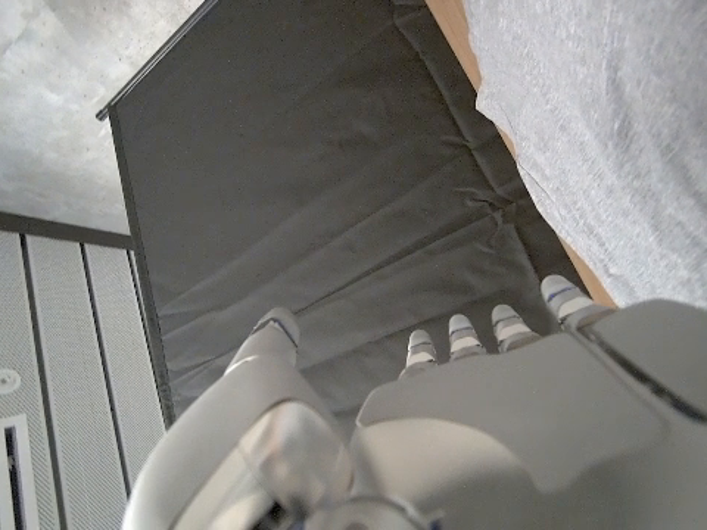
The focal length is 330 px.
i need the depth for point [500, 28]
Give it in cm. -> 31.0 centimetres or so.
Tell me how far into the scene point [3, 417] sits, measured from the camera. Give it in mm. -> I'd say 1174 millimetres.
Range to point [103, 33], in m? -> Its depth is about 0.918 metres.
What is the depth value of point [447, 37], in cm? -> 58.2 centimetres or so.
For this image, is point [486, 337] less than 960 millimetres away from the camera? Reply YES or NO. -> YES
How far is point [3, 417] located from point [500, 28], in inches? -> They're about 68.7 inches apart.
